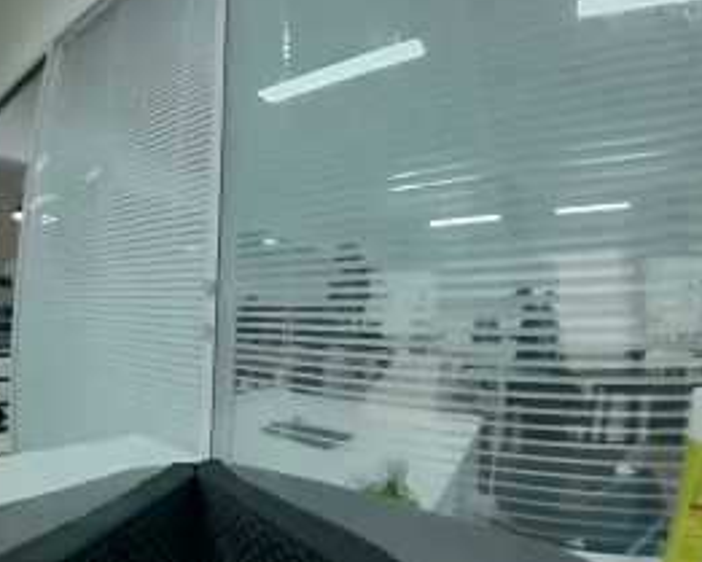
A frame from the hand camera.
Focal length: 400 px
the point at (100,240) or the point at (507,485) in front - The point at (507,485).
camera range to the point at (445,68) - 66 cm.
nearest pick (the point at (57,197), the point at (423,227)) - The point at (423,227).
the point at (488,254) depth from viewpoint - 62 cm.
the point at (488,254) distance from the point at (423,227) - 11 cm.
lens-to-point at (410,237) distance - 67 cm.
